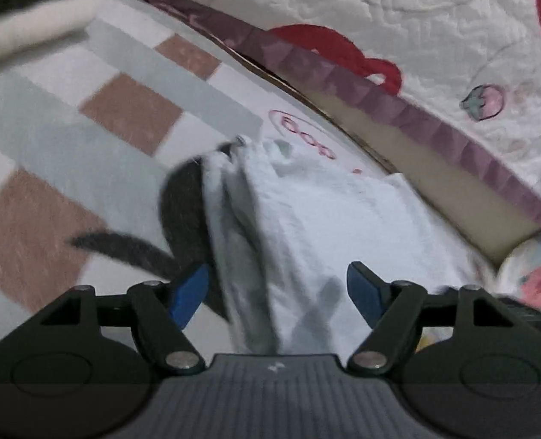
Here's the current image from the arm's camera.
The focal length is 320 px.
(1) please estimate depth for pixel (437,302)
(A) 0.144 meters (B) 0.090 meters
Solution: B
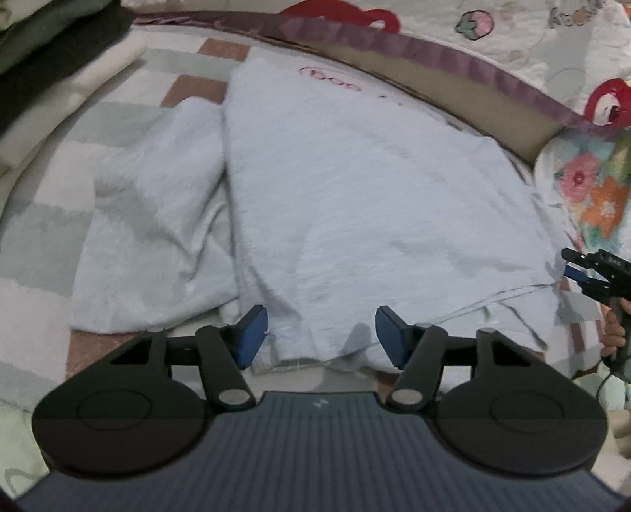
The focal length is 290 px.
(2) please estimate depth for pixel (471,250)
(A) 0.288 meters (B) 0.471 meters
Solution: A
